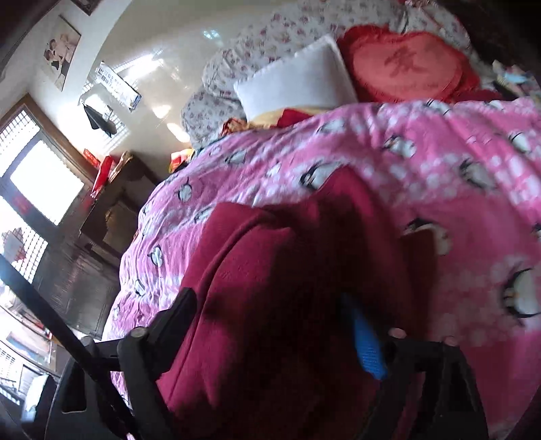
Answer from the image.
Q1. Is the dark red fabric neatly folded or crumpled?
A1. The dark red fabric is crumpled.

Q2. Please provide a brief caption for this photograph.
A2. Gripper above fabric on a bed

Q3. What distance is the surface at column 242, row 266 from the camera at (centimeters)? Round it. Just the number.
A3. 11

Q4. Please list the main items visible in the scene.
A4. Bed, patterned pink sheet, dark red fabric, pillows, window, black gripper fingers

Q5. The surface at column 161, row 234 closer than 20 cm to the lens?
A5. no

Q6. How far is it from the garment located at column 270, row 287 over to the surface at column 155, row 141 (centimeters)? Round it. Just the number.
A6. 172

